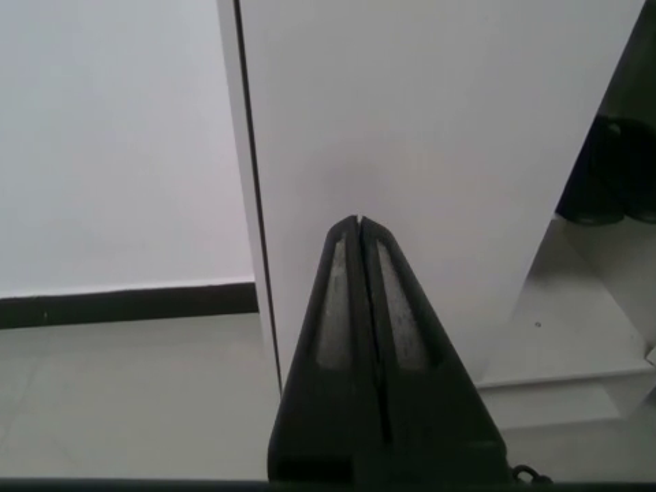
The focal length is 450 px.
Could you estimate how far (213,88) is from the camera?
631 mm

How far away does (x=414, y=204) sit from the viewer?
40.1cm

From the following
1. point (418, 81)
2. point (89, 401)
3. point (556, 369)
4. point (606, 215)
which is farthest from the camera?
point (89, 401)

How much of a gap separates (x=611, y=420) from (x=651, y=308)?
0.758ft

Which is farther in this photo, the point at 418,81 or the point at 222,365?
the point at 222,365

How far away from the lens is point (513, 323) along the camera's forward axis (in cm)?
70.5

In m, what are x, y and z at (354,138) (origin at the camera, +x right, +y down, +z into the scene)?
(0.021, -0.083, 0.349)

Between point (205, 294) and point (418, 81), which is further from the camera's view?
point (205, 294)

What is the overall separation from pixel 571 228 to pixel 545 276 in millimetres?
122

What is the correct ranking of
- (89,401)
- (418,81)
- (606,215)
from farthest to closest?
1. (89,401)
2. (606,215)
3. (418,81)

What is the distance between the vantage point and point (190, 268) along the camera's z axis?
84.3cm

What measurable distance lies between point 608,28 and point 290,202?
0.871 ft

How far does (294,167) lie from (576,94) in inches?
8.88

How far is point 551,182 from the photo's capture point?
15.90 inches

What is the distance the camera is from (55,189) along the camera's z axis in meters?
0.709

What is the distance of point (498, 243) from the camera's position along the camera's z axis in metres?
0.447

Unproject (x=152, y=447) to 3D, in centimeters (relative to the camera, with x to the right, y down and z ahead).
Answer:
(-28.8, 33.0, 72.4)

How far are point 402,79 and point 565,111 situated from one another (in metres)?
0.139

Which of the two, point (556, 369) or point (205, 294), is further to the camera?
point (205, 294)

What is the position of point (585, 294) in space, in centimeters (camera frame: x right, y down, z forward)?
(43.2, 8.2, 75.3)

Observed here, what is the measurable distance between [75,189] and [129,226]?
0.329 feet

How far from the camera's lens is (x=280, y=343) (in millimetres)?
499

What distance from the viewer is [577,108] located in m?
0.357
